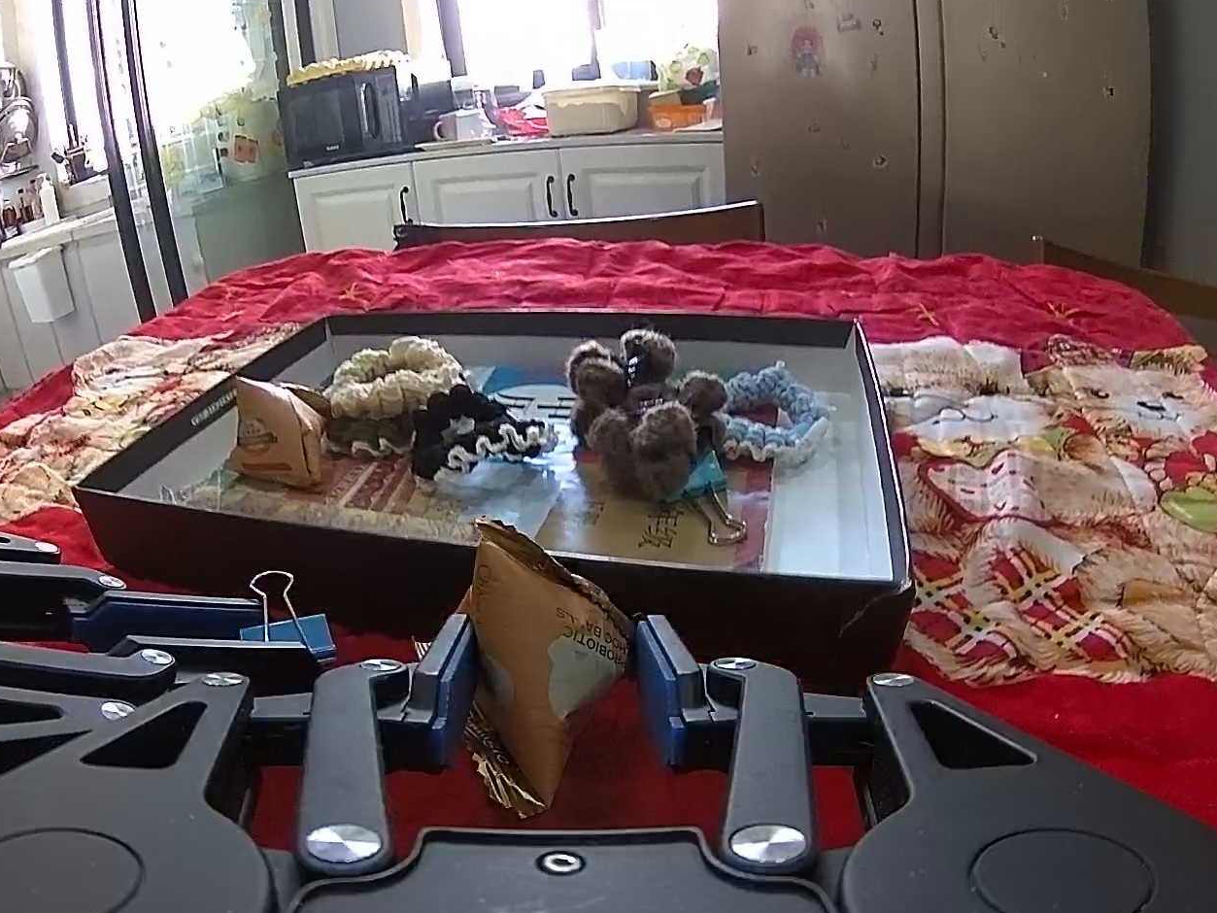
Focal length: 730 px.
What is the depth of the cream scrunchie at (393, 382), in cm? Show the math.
Physical span ~ 6.5 cm
Edges: (328, 400), (455, 359)
Span in the image = sqrt((455 - 328)**2 + (400 - 359)**2) = 133 px
Distance from the camera = focal length * physical span / span in the image = 730 * 6.5 / 133 = 35.7 cm
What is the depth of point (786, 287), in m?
0.533
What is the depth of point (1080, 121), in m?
1.018
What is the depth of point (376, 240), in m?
2.079
